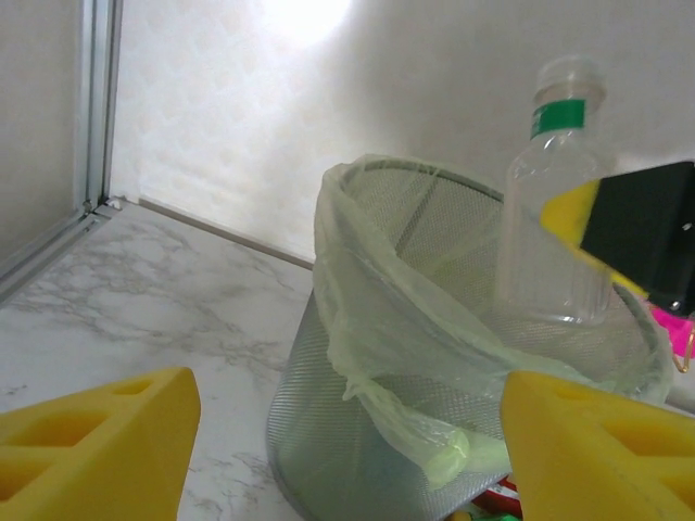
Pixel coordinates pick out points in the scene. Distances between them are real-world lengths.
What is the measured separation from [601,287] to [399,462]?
6.84 inches

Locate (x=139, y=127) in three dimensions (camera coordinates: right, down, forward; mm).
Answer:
(-301, -191, 615)

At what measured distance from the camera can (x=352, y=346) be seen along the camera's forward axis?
0.229 metres

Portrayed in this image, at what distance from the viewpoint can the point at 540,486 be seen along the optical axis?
7.7 centimetres

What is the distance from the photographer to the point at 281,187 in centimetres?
64.2

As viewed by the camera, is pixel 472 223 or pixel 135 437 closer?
pixel 135 437

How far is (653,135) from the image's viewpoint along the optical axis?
543 mm

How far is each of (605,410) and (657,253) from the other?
5.97 inches

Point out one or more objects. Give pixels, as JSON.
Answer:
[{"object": "round mesh bin", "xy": [315, 413]}]

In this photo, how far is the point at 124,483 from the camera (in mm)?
67

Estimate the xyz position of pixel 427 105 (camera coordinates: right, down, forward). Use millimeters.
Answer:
(106, -199, 553)

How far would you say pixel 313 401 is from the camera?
32.9 cm

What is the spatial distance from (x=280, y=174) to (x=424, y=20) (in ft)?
0.914

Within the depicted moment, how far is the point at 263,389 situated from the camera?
1.590 feet

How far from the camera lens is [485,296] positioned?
451 mm

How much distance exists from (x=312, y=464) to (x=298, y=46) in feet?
1.555

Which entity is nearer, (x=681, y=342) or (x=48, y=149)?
(x=48, y=149)

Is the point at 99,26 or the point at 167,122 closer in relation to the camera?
the point at 99,26
